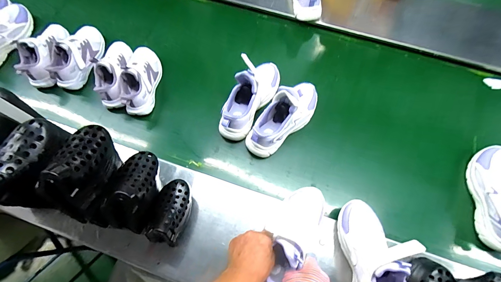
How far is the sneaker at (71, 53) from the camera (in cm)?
74.1
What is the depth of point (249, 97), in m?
0.627
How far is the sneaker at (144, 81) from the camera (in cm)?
72.4
